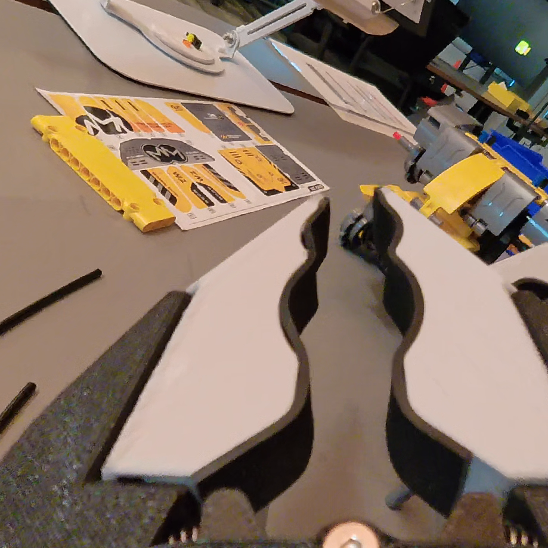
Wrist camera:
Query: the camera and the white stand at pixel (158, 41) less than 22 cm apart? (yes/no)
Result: No
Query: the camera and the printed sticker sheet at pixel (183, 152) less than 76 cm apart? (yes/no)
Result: Yes
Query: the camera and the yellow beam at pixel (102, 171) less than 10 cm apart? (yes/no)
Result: No
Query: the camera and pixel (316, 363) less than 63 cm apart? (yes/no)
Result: Yes
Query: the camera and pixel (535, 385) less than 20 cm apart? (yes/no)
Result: Yes
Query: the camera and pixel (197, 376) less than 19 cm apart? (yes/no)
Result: Yes
